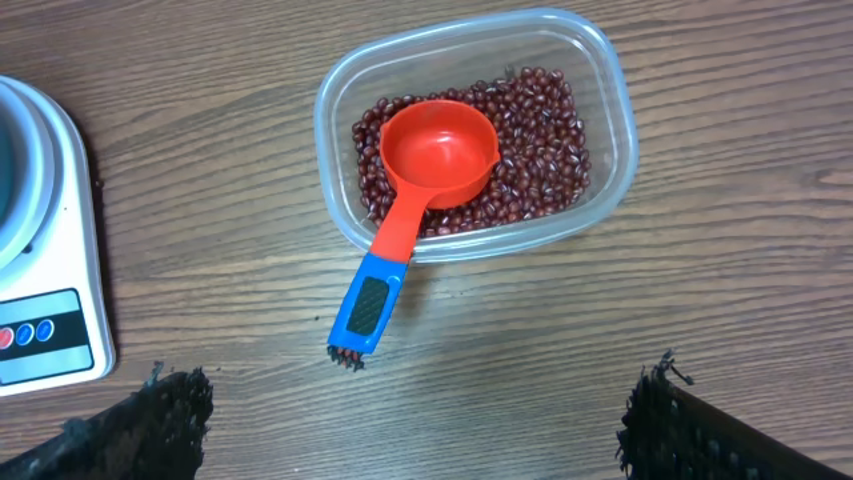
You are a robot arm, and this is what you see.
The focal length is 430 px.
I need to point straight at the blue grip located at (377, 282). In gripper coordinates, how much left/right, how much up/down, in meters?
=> 0.021 m to the left / 0.030 m down
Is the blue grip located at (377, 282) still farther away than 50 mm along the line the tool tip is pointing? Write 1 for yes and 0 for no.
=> 1
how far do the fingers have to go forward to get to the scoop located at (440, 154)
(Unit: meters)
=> around 0.187 m
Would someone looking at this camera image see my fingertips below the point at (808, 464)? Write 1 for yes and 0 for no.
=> 0
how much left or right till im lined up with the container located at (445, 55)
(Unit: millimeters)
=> 11 mm to the right
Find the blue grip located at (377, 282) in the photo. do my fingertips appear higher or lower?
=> lower
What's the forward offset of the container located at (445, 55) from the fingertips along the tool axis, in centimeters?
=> around 18.3 cm
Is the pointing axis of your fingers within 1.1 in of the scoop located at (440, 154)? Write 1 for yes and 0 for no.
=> 1
